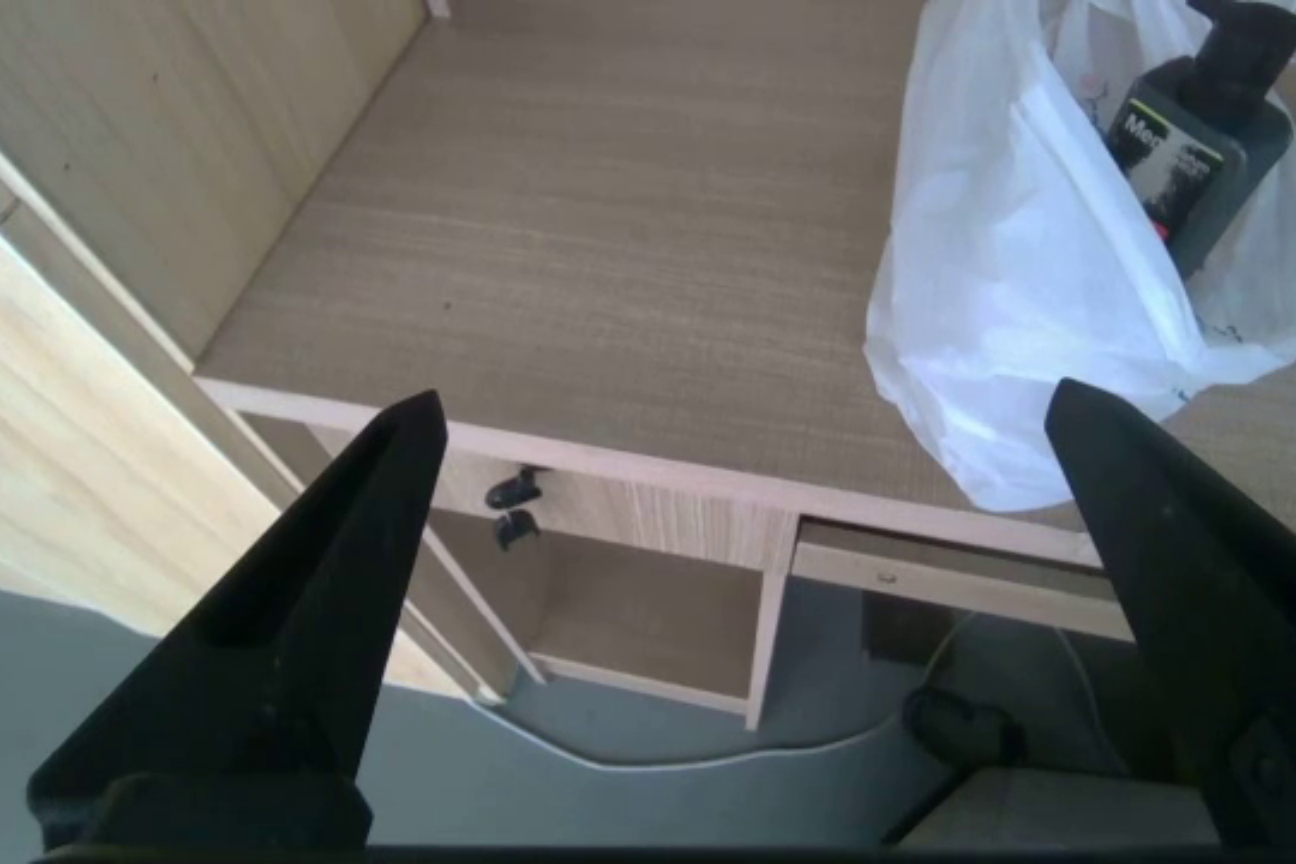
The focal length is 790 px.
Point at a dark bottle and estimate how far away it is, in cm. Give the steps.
Pixel: (1201, 135)
Edge pixels: (1139, 79), (1271, 167)
Span in the image = √((1271 − 1139)² + (167 − 79)²) = 159 px
True span ≈ 6.5 cm
Depth = focal length × true span ÷ span in the image = 790 × 6.5 ÷ 159 = 32.3 cm
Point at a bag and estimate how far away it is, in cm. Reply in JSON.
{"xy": [1030, 296], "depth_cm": 26.0}
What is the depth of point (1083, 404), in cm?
11.6
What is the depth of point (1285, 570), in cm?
8.5
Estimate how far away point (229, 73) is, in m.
0.370
